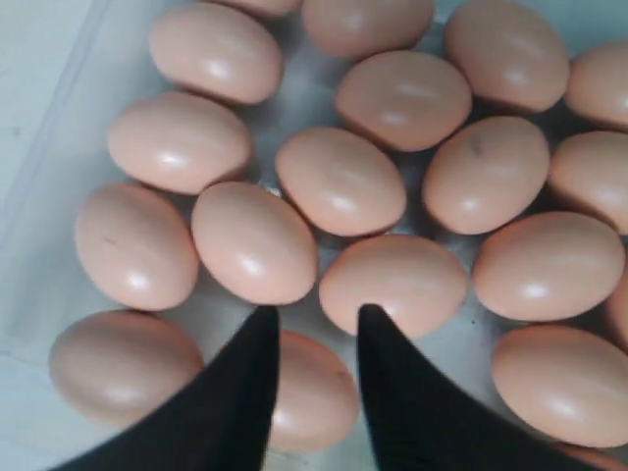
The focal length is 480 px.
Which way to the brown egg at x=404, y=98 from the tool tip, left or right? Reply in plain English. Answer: For alignment with the brown egg at x=404, y=98, the direction of travel is right.
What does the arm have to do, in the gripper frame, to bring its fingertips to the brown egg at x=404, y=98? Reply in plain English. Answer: Measured from the fingertips in the end effector's frame, the brown egg at x=404, y=98 lies 3.5 cm right, 4.7 cm up and 9.6 cm forward.
